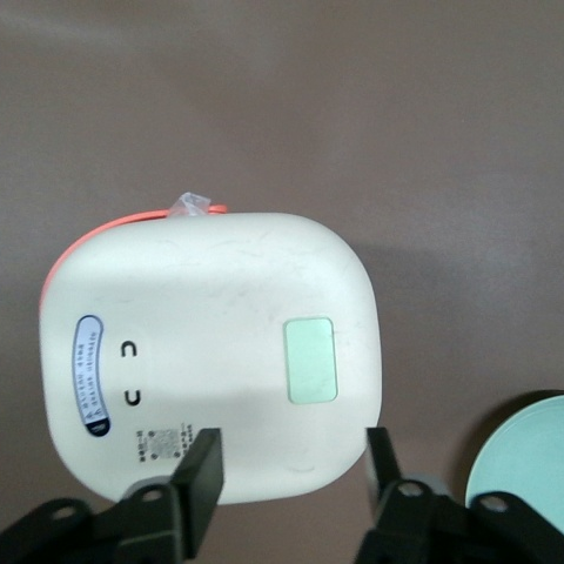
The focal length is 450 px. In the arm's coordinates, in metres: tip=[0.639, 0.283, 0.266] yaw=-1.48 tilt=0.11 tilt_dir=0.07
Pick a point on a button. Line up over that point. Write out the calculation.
Button: at (309, 360)
Spot straight below the gripper: (308, 382)
Gap right in the image: about 0.001 m
Gap up in the image: about 0.011 m
Image right, in the arm's axes = (cos(yaw), sin(yaw)) = (cos(-1.48), sin(-1.48)) = (0.091, -0.996)
Image up, in the arm's axes = (-sin(yaw), cos(yaw)) = (0.996, 0.091)
Move = gap right * image right + gap up * image up = 0.001 * (0.091, -0.996) + 0.011 * (0.996, 0.091) = (0.011, 0.000) m
Goal = tip + move = (0.639, 0.283) + (0.011, 0.000) = (0.650, 0.283) m
Length of the move = sqrt(0.011^2 + 0.000^2) = 0.011 m
Already lined up (within 0.02 m)? 0.011 < 0.02, so yes
